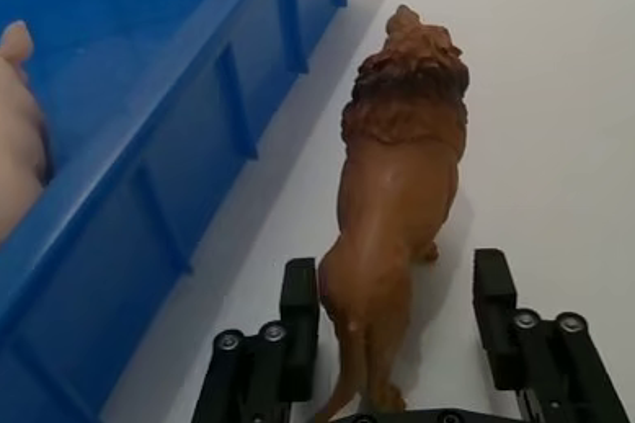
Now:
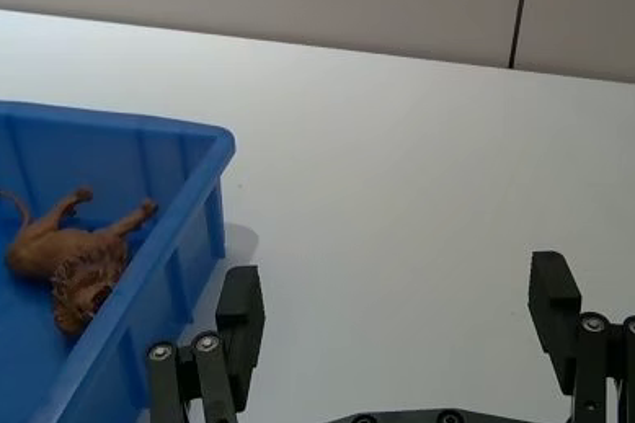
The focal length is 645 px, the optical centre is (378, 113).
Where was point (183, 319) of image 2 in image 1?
[297, 67]
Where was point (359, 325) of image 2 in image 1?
[510, 96]
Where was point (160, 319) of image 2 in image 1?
[269, 54]
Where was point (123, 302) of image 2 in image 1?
[222, 7]
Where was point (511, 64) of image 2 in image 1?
out of view
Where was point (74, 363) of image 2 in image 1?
[157, 67]
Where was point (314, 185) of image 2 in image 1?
out of view
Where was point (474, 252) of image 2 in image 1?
out of view
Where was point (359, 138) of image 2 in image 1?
out of view
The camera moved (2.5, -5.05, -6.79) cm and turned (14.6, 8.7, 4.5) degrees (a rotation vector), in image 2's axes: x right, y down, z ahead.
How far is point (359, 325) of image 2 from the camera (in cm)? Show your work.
Same point in image 1: (510, 96)
Lens distortion: small
Corrected for the turn = (510, 96) rotated by (-14.6, -8.7, -4.5) degrees = (417, 255)
Parallax in y = 255 - 325 = -70 px
Pixels from centre = 255 - 113 = 142 px
Depth = (focal length * move down - pixels from centre * move ahead) / parallax = (645 * (-5.05) - 142 * (-6.79)) / (-70) = (-3257.25 - (-964.18)) / (-70) = -2293.07 / (-70) = 32.8 cm
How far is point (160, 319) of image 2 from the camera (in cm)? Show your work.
Same point in image 1: (269, 54)
Lens distortion: small
Corrected for the turn = (269, 54) rotated by (-14.6, -8.7, -4.5) degrees = (165, 234)
Parallax in y = 234 - 319 = -85 px
Pixels from centre = 234 - 113 = 121 px
Depth = (focal length * move down - pixels from centre * move ahead) / parallax = (645 * (-5.05) - 121 * (-6.79)) / (-85) = (-3257.25 - (-821.59)) / (-85) = -2435.66 / (-85) = 28.7 cm
